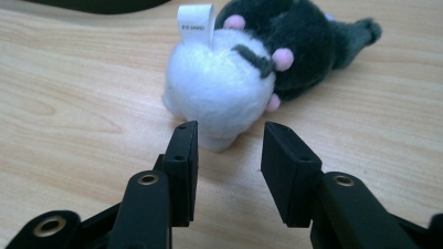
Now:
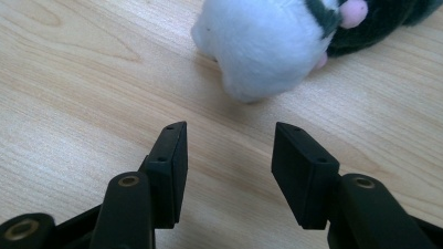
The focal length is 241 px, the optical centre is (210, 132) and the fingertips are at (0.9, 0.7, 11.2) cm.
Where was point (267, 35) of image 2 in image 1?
[212, 77]
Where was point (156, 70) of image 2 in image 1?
[135, 136]
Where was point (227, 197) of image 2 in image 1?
out of view
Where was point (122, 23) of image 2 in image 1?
[106, 105]
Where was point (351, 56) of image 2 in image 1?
[306, 101]
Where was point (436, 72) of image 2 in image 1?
[384, 103]
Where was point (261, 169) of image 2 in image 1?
[245, 215]
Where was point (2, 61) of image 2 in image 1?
out of view
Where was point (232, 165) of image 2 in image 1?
[215, 215]
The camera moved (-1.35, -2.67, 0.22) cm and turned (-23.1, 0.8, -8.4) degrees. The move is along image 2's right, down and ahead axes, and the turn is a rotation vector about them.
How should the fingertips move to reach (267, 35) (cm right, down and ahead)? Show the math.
Same point in image 1: (212, 77)
Lens distortion: small
Corrected for the turn = (212, 77) rotated by (23.1, -0.8, 8.4) degrees = (226, -41)
Parallax in y = -41 - 35 = -76 px
Pixels from centre = -41 - 132 = -173 px
Depth = (focal length · move down - pixels from centre · move ahead) / parallax = (241 · (-2.67) - (-173) · 0.22) / (-76) = (-643.47 - (-38.06)) / (-76) = -605.41 / (-76) = 8.0 cm
Right of the camera = (x - centre x) · depth / focal length = (267 - 210) · 8.0 / 241 = 1.9 cm
Down from the camera = (y - centre y) · depth / focal length = (35 - 132) · 8.0 / 241 = -3.2 cm
Offset = (right, down, depth) - fingertips = (1.9, -3.2, 8.0) - (0.9, 0.7, 11.2) = (1.0, -3.9, -3.2) cm
Between the fingers? no
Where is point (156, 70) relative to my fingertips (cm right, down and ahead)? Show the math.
Same point in image 1: (135, 136)
Lens distortion: small
Corrected for the turn = (135, 136) rotated by (23.1, -0.8, 8.4) degrees = (132, 21)
Parallax in y = 21 - 70 = -49 px
Pixels from centre = 21 - 132 = -111 px
Depth = (focal length · move down - pixels from centre · move ahead) / parallax = (241 · (-2.67) - (-111) · 0.22) / (-49) = (-643.47 - (-24.42)) / (-49) = -619.05 / (-49) = 12.6 cm
Right of the camera = (x - centre x) · depth / focal length = (156 - 210) · 12.6 / 241 = -2.8 cm
Down from the camera = (y - centre y) · depth / focal length = (70 - 132) · 12.6 / 241 = -3.2 cm
Offset = (right, down, depth) - fingertips = (-2.8, -3.2, 12.6) - (0.9, 0.7, 11.2) = (-3.7, -3.9, 1.4) cm
Between the fingers? no
